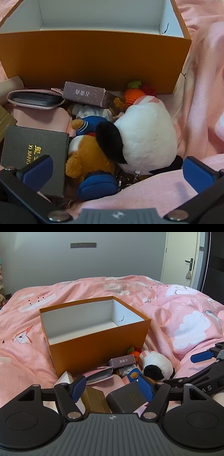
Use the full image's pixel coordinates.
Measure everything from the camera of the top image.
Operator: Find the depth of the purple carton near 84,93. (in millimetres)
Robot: 256 mm.
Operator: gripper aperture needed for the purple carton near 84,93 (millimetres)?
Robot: Roughly 25 mm.
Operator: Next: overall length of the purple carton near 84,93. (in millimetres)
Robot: close to 69 mm
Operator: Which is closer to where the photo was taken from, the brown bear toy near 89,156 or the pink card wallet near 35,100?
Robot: The brown bear toy is the nearer one.
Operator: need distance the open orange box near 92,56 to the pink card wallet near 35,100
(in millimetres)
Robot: About 102 mm apart.
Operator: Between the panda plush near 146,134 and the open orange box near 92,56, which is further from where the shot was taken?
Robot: Farther: the open orange box
